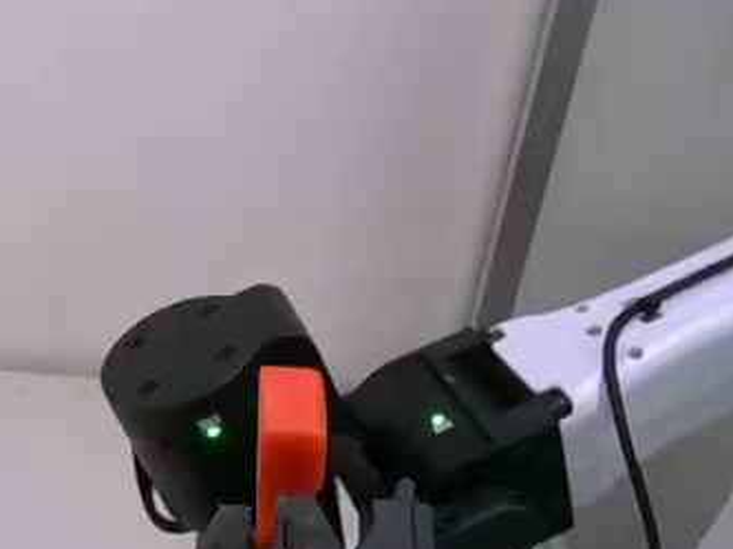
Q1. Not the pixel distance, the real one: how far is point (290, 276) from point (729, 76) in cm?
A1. About 51.2 cm.

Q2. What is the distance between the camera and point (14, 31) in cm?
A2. About 81.0 cm.

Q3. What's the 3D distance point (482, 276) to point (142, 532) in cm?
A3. About 45.1 cm.

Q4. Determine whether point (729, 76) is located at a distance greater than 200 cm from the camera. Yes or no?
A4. No.

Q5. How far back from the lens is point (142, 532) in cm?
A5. About 78.0 cm.

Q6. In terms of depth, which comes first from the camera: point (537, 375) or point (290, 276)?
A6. Point (537, 375).

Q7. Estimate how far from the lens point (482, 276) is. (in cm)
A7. About 97.8 cm.

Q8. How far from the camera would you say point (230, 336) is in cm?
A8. About 28.7 cm.

